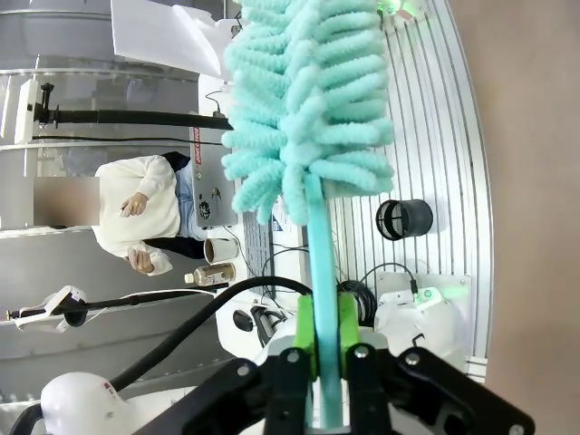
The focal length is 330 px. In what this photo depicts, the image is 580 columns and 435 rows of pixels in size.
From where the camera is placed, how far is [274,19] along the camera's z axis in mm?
125

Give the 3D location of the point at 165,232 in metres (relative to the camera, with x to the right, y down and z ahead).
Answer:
(-0.547, 0.027, 1.472)

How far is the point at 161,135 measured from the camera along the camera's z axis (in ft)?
7.65

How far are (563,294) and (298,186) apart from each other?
1.393 feet

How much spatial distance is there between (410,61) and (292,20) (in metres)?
0.57

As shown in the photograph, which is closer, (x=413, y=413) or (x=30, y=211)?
(x=413, y=413)

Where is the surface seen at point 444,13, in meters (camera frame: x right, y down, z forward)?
(0.305, -0.402, 0.477)

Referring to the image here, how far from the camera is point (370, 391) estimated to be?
0.272 ft

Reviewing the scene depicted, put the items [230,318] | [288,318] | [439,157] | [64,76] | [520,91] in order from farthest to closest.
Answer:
1. [64,76]
2. [230,318]
3. [288,318]
4. [439,157]
5. [520,91]

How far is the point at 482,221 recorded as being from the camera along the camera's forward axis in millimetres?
478

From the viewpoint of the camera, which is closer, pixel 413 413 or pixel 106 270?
pixel 413 413

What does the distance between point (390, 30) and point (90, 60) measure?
2601 millimetres

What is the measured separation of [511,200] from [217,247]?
825 millimetres

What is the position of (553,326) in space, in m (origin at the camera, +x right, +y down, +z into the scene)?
(0.369, 0.137, 0.326)

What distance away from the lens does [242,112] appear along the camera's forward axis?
0.13 m

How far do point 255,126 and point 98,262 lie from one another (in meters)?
2.28

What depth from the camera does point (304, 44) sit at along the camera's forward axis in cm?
11.6

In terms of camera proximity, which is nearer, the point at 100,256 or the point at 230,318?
the point at 230,318

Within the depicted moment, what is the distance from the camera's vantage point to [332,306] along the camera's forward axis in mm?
121

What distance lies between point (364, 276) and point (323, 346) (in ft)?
1.94

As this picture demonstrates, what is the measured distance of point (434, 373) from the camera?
8.7 centimetres

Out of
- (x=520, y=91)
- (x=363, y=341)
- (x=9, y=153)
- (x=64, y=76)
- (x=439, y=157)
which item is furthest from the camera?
(x=64, y=76)

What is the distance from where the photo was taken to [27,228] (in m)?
1.79
